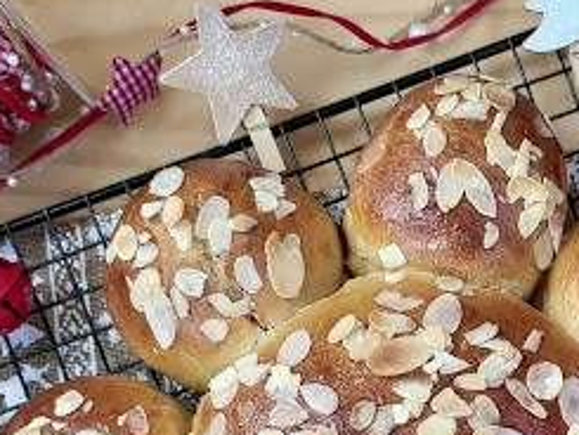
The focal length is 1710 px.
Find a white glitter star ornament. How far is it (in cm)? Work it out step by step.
Location: (232, 69)
Opposite edges: (199, 5), (249, 109)
Size in the image = sqrt((249 - 199)^2 + (109 - 5)^2) = 115 px
Physical size ≈ 4.0 cm
Depth = focal length * physical size / size in the image = 1710 * 4.0 / 115 = 59.5 cm
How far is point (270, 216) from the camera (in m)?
0.56
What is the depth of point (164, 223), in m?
0.56
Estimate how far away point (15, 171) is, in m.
0.62
